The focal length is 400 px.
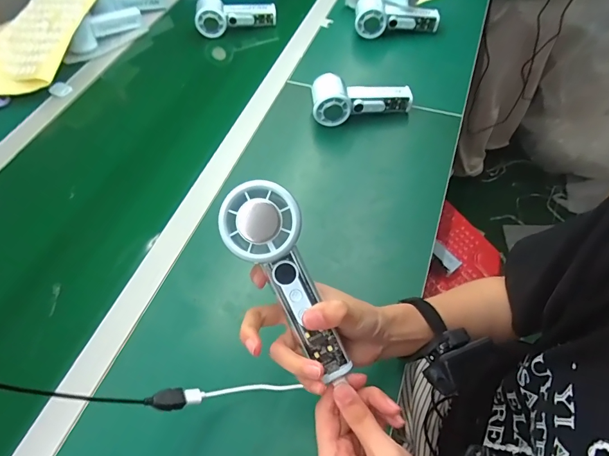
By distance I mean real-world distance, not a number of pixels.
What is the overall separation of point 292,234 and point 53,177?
71.8 cm

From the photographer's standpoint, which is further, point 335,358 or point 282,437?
point 282,437

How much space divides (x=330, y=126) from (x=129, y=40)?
1.703 ft

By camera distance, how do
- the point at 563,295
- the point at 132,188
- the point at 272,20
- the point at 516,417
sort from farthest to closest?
1. the point at 132,188
2. the point at 272,20
3. the point at 516,417
4. the point at 563,295

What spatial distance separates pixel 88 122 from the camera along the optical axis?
0.803 m

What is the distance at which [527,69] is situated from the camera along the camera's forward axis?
1.081m

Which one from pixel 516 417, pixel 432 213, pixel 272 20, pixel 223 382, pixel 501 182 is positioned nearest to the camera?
pixel 516 417

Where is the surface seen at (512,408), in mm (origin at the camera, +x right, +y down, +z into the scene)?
(204, 178, 386)

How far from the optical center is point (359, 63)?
0.859 m

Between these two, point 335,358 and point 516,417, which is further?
point 516,417

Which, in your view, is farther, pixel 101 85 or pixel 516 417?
pixel 101 85

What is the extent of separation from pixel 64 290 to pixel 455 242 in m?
0.832

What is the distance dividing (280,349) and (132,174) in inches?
28.79

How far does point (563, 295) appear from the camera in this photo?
0.943 feet

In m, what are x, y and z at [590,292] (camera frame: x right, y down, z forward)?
(0.190, 0.043, 0.261)

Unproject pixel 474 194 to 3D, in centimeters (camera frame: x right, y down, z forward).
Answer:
(62.7, -12.3, 145.2)

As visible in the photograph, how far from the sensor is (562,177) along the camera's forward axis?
1478mm

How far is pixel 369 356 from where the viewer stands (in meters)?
0.336

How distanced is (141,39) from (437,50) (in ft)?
2.058

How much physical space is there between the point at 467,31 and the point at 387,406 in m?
0.762

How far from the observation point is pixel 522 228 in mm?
1377

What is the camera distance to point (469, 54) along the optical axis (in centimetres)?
84.6

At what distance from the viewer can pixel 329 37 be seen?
82.2 centimetres
